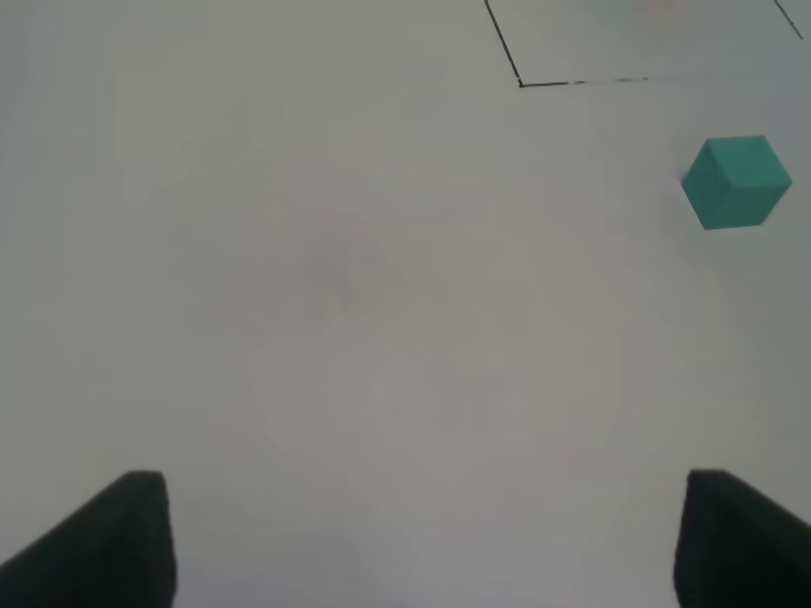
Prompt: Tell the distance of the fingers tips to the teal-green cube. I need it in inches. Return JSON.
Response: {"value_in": 15.4}

